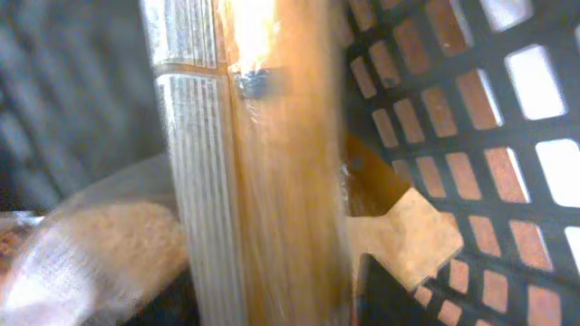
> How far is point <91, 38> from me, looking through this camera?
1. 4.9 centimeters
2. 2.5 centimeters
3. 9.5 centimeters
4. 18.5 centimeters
4
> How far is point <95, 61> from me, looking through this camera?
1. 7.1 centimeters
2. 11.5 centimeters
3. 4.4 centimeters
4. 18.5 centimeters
4
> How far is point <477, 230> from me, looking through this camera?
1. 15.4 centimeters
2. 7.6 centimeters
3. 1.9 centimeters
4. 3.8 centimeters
1
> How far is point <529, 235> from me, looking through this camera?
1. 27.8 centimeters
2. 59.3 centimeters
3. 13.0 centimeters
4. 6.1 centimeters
3
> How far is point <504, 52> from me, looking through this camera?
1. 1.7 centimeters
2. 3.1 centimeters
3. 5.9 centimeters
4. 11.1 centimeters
4
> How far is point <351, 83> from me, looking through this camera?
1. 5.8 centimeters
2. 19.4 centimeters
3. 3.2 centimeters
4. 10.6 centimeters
2
